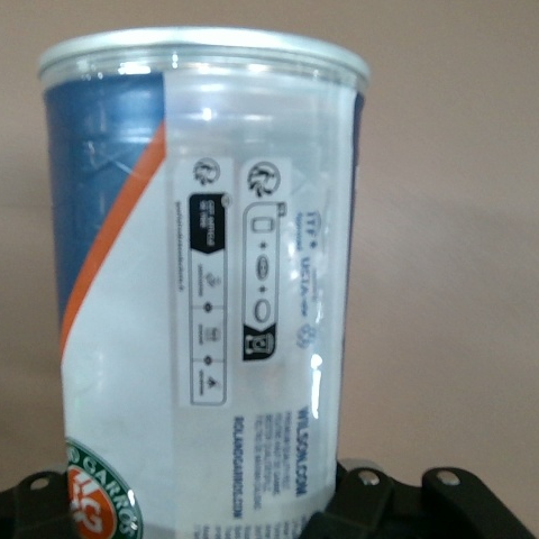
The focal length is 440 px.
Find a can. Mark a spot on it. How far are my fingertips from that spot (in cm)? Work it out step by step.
Where the fingertips would meet: pixel (212, 429), depth: about 16.4 cm
Can: pixel (204, 143), depth: about 7.9 cm
Forward = object depth - fingertip depth = 7.9 - 16.4 = -8.5 cm
Right of the fingertips: about 0.4 cm
Down from the fingertips: about -8.3 cm
Straight-line distance = sqrt(forward^2 + right^2 + down^2) = sqrt((-8.5)^2 + 0.4^2 + (-8.3)^2) = 11.9 cm
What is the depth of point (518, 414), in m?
0.273
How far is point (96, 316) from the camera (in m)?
0.086
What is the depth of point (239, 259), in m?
0.082
